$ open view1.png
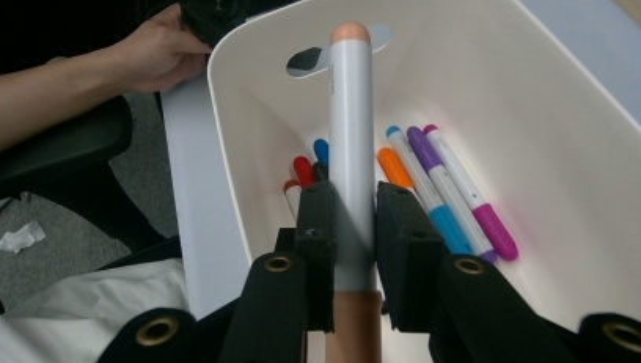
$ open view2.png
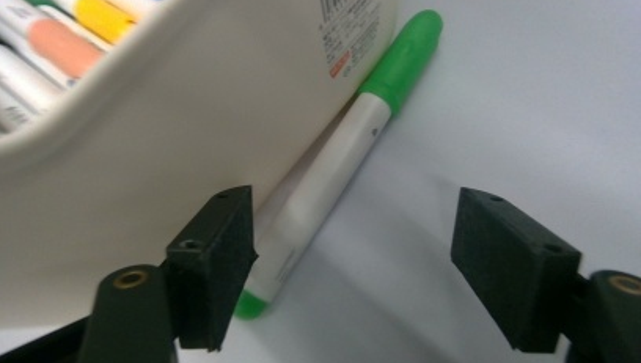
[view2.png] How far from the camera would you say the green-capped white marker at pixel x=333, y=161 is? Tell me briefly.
Maybe 12.0 centimetres.
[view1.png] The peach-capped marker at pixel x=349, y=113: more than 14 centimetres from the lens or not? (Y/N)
N.
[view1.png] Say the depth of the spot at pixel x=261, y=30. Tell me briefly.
About 22.2 centimetres.
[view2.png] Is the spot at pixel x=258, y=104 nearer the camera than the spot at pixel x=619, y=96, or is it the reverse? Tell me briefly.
Closer: the spot at pixel x=258, y=104
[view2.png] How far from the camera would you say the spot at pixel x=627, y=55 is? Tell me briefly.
About 12.9 centimetres from the camera.
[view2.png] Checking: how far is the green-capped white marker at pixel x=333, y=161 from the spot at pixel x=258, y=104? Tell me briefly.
4.1 centimetres
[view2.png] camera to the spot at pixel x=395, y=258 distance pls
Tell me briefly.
It's about 11.7 centimetres away.
